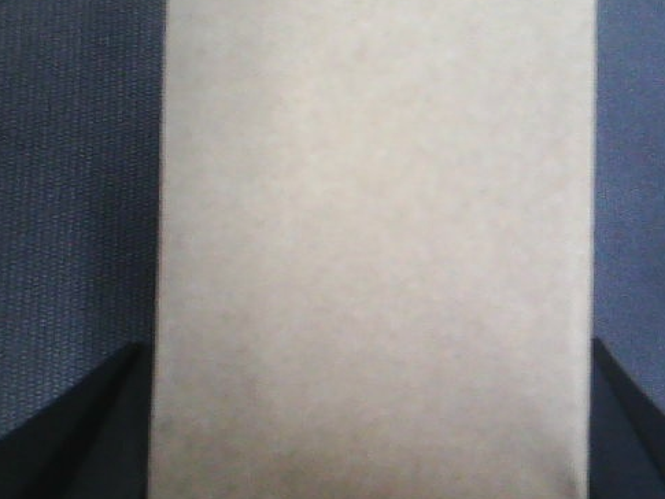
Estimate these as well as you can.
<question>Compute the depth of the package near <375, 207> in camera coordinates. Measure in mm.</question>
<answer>78</answer>
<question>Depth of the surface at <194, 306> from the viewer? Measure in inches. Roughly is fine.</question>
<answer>3</answer>
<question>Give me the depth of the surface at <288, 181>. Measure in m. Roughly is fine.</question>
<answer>0.08</answer>
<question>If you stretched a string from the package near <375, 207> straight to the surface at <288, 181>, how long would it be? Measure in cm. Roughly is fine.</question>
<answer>1</answer>
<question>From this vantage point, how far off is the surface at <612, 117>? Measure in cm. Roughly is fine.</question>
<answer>34</answer>
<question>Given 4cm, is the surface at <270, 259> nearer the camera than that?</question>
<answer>No.</answer>
